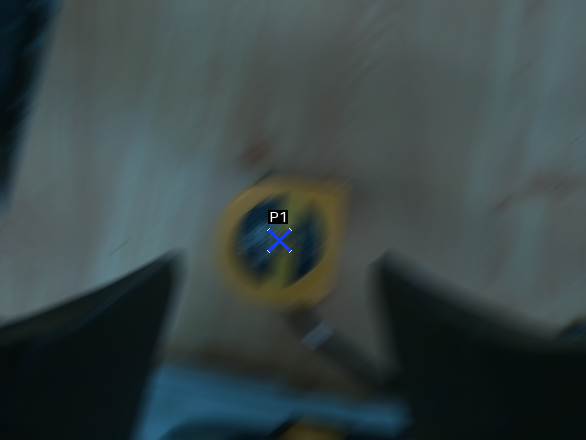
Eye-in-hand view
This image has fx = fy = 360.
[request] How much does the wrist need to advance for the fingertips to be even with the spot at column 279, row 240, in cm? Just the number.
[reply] 1.8
